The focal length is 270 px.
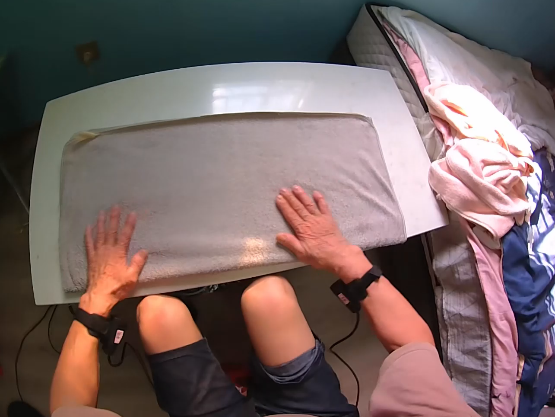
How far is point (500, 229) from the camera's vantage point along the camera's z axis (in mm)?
446

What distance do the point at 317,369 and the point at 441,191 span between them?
48.2 centimetres

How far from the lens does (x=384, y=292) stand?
0.386 m

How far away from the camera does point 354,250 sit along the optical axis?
0.437 meters

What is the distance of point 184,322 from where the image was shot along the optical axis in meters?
0.391

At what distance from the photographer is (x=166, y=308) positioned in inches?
15.04

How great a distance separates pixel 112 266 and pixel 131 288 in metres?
0.047

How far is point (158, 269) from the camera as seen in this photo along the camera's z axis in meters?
0.405

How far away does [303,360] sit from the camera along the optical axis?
400 mm

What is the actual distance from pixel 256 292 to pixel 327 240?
0.150 metres

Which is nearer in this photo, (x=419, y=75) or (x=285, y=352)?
(x=285, y=352)

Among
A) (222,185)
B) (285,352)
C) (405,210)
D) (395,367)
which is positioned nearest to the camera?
(395,367)

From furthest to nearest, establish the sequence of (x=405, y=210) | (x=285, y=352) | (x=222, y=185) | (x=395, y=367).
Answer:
1. (x=405, y=210)
2. (x=222, y=185)
3. (x=285, y=352)
4. (x=395, y=367)

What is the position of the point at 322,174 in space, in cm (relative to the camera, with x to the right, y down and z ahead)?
(8.9, -6.8, 52.0)

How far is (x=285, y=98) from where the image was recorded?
4.970 feet

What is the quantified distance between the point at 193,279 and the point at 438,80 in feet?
2.473

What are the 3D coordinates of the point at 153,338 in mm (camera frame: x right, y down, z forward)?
(-197, 205, 349)

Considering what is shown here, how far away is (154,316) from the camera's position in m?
0.369

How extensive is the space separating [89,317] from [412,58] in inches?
37.09

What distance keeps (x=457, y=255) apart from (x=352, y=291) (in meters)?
0.355

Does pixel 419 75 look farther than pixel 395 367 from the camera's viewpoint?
Yes

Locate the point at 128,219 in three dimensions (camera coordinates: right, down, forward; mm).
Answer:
(-264, 18, 417)

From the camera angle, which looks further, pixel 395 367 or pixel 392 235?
pixel 392 235
